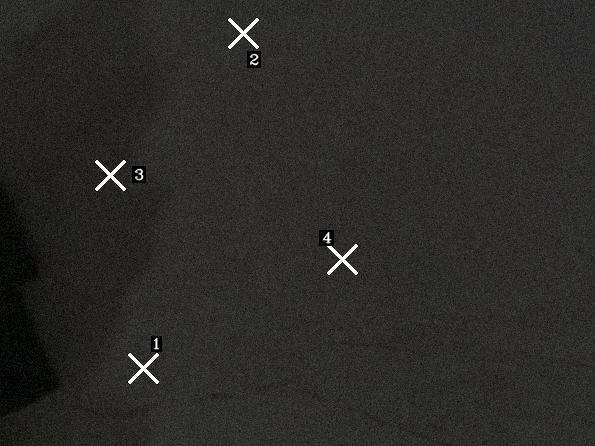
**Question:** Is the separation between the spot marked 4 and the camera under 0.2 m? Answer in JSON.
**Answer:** {"estimate": false}

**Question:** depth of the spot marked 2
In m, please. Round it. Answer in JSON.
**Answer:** {"estimate_m": 0.24}

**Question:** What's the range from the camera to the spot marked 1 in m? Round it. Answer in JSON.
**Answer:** {"estimate_m": 0.25}

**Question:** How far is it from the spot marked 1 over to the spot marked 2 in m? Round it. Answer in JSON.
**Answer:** {"estimate_m": 0.10}

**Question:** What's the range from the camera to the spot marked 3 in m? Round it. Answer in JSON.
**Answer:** {"estimate_m": 0.25}

